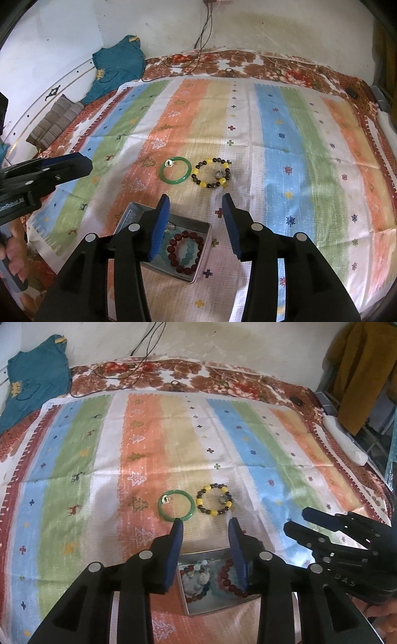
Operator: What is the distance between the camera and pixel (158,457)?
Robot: 0.410 m
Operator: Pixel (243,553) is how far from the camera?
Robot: 0.083 m
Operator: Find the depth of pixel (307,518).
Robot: 0.185 m
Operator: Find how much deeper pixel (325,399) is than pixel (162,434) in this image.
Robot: 0.452 m
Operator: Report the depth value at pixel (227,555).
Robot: 0.275 m
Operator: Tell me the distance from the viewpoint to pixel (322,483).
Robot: 0.495 m
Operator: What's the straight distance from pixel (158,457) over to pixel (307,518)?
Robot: 0.341 m
